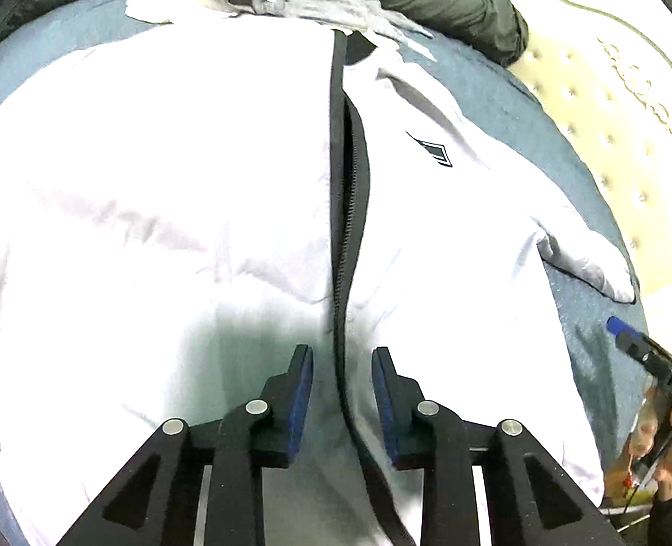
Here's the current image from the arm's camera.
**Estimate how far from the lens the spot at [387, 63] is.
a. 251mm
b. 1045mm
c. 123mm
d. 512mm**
a

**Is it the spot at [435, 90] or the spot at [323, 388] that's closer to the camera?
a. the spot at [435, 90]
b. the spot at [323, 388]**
b

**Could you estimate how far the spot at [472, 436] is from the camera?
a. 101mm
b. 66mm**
b

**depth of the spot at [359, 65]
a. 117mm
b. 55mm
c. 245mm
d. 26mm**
c

